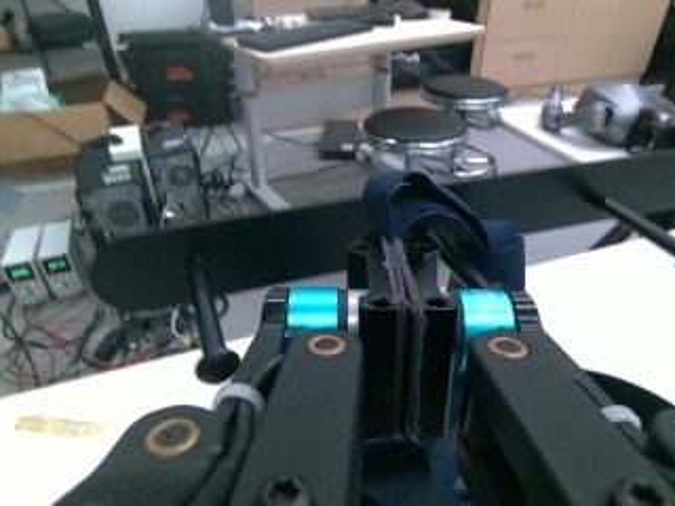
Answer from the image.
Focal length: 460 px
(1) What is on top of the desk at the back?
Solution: Dark keyboards are on top of the desk at the back.
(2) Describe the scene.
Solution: A black two-fingered gripper with bright blue parts is in front of a pale tabletop, with dark navy fabric at its jaws. A long black bar with rods sticking out of it stands behind the gripper. The cluttered room beyond has a desk, round stools, a cardboard box, electronic equipment and loose cables.
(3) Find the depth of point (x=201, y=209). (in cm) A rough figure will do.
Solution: 159
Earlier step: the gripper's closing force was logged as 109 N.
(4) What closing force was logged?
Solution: 109 N
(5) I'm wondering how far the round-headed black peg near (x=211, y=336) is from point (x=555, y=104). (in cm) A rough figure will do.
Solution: 285
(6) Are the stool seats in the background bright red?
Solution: No, the stool seats are black.
